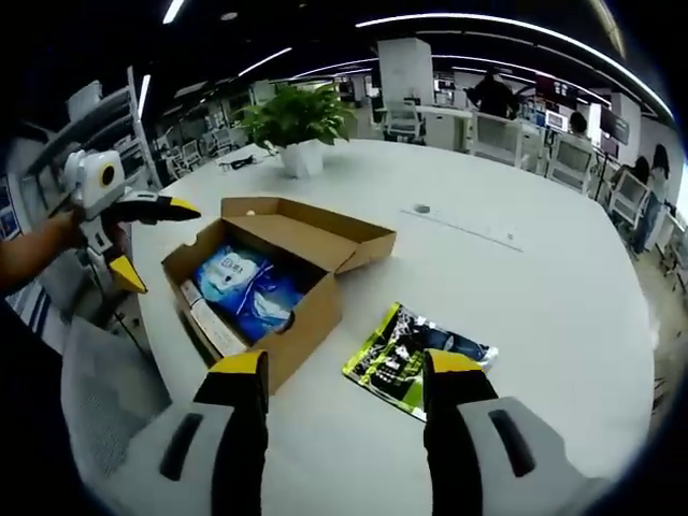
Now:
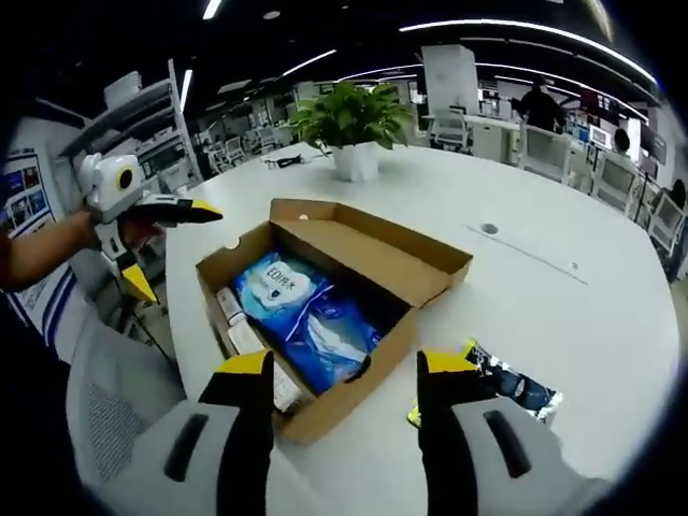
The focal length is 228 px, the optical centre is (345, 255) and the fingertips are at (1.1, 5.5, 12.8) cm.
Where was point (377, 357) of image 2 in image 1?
[300, 313]
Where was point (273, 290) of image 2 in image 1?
[226, 276]
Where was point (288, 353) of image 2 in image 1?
[238, 323]
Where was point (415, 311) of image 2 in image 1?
[333, 276]
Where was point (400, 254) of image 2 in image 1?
[328, 235]
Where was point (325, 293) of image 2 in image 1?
[267, 273]
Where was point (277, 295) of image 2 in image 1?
[229, 279]
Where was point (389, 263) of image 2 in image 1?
[319, 244]
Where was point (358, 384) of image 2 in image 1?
[289, 338]
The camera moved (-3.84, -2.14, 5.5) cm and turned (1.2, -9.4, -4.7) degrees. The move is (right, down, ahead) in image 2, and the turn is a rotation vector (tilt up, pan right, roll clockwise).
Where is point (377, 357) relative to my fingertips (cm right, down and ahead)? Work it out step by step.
Same point in image 1: (300, 313)
Lens distortion: too large to triangulate
Estimated depth ~ 17.1 cm
Right of the camera ~ 2.7 cm
Down from the camera ~ 8.3 cm
From the fingertips = (right, down, depth) - fingertips = (2.7, 8.3, 17.1) - (1.1, 5.5, 12.8) = (1.6, 2.8, 4.3) cm
Between the fingers? no
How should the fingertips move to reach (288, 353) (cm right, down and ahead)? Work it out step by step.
Same point in image 1: (238, 323)
Lens distortion: large, but it has little effect on this depth
Corrected for the turn = (238, 323) rotated by (-1.2, 9.4, 4.7) degrees = (275, 317)
Shift in y = 317 - 353 = -36 px
Pixels from centre = 317 - 255 = 62 px
Depth = (focal length * move down - pixels from centre * move ahead) / shift = (228 * (-2.14) - 62 * 5.5) / (-36) = (-487.92 - 341) / (-36) = -828.92 / (-36) = 23.0 cm
Right of the camera ~ -6.3 cm
Down from the camera ~ 10.9 cm
From the fingertips = (right, down, depth) - fingertips = (-6.3, 10.9, 23.0) - (1.1, 5.5, 12.8) = (-7.4, 5.4, 10.2) cm
Between the fingers? no
